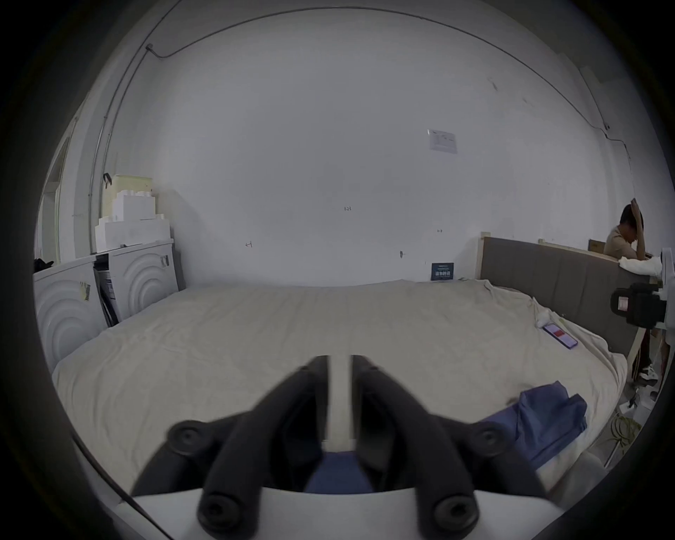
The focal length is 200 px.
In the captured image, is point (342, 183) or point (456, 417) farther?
point (342, 183)

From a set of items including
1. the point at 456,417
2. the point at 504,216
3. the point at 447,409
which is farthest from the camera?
the point at 504,216

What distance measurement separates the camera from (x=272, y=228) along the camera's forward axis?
1.189 m

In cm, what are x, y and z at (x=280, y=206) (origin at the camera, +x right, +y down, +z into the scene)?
(-35.9, -39.5, 116.2)

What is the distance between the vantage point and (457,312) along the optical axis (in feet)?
2.351

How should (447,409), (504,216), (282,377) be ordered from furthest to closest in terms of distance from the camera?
(504,216)
(282,377)
(447,409)

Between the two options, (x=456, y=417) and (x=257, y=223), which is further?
(x=257, y=223)

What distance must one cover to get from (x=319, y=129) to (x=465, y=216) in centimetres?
112.8

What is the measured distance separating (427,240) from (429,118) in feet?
2.873

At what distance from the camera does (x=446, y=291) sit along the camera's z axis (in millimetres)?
967

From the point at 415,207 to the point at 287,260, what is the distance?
87.8cm

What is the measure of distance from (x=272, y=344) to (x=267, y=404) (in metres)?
0.552

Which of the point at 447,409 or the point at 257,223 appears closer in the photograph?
the point at 447,409

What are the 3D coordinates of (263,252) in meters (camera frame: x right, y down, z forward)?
(-0.478, -0.118, 1.220)

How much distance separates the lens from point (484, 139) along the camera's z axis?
3.349 feet

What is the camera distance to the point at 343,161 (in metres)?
1.101

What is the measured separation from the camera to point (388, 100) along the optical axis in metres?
0.991

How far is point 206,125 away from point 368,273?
1.636 metres

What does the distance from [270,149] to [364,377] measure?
1369 millimetres

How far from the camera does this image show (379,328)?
2.148ft

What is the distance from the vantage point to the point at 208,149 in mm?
1061

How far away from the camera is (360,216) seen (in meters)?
1.172

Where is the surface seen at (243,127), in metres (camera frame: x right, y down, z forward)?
(-0.651, -0.982, 1.034)
